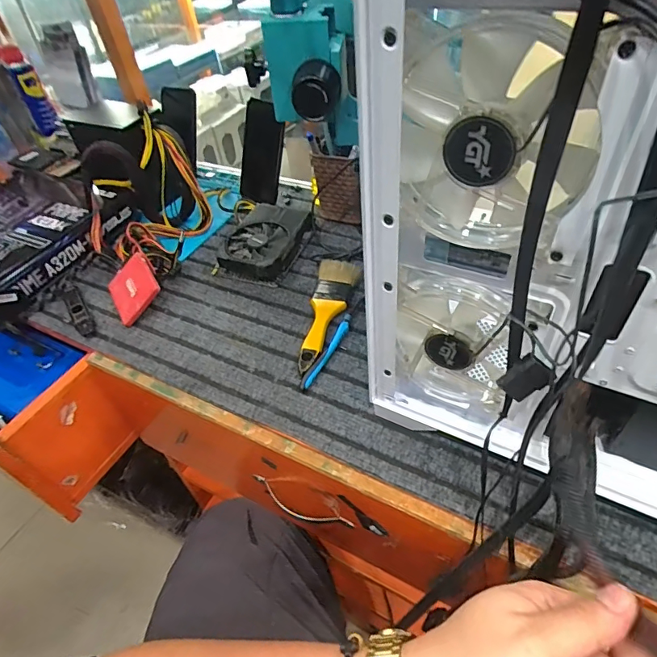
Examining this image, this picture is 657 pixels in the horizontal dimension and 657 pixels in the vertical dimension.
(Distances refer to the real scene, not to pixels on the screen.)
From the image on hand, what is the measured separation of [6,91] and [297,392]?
1033 millimetres

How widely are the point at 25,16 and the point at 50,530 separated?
4.016 ft

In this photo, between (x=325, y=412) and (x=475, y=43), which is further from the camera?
(x=325, y=412)

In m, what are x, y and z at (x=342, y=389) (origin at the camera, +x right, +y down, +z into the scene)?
(0.016, 0.068, 0.504)

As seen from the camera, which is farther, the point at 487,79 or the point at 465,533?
the point at 465,533

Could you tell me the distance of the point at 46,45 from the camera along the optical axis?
2.944ft

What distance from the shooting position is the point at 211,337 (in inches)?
22.80

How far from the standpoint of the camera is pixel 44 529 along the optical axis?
1230mm

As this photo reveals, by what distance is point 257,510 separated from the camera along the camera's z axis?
61.8 cm

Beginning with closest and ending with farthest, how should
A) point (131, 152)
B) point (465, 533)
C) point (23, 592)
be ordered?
point (465, 533) → point (131, 152) → point (23, 592)

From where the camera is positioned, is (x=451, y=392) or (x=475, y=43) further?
(x=451, y=392)

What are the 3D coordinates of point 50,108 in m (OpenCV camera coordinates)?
(-0.599, -0.474, 0.969)

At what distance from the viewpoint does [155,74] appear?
3.190ft

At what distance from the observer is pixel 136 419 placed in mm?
709

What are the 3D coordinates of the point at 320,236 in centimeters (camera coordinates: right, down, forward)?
(-1.3, -14.7, 71.4)

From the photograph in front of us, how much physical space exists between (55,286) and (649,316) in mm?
725

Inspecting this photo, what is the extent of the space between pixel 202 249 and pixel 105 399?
26.2cm

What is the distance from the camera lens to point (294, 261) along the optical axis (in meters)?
0.670

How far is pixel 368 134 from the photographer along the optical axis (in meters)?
0.267

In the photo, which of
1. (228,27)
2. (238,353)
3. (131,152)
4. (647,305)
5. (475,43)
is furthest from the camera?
(228,27)

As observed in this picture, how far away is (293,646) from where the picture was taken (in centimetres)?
30.1

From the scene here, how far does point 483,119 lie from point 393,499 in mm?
322

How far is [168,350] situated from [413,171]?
407 mm
